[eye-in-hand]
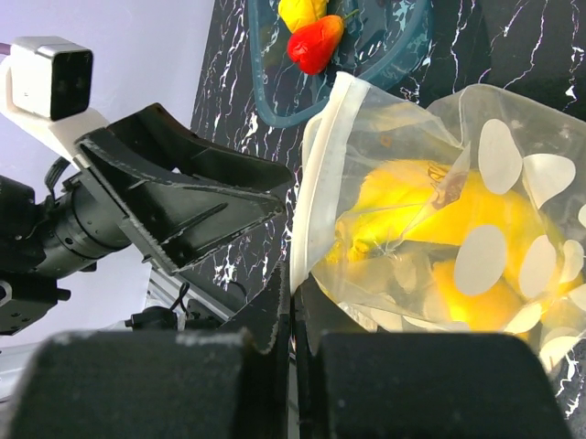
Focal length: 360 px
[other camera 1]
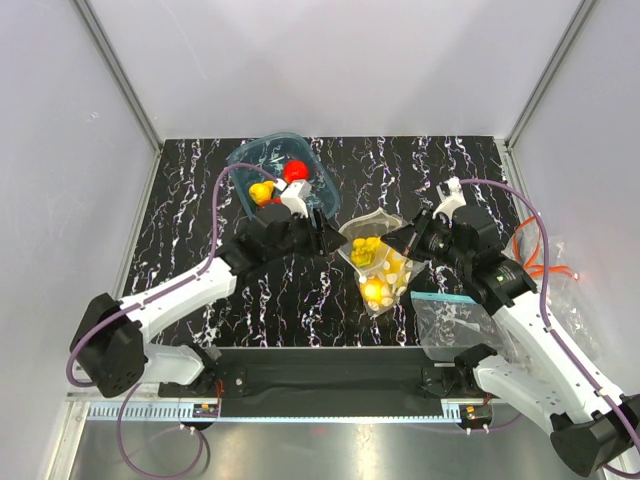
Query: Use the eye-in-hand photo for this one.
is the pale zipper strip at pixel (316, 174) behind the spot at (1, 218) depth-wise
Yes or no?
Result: no
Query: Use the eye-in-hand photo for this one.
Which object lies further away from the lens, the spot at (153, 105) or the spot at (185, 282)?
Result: The spot at (185, 282) is more distant.
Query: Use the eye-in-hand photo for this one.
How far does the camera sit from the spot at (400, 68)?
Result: It's roughly 0.411 m from the lens.
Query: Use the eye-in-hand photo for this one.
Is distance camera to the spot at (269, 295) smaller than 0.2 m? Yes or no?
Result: yes
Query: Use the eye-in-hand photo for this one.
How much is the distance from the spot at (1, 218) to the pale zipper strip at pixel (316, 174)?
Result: About 0.218 m apart.
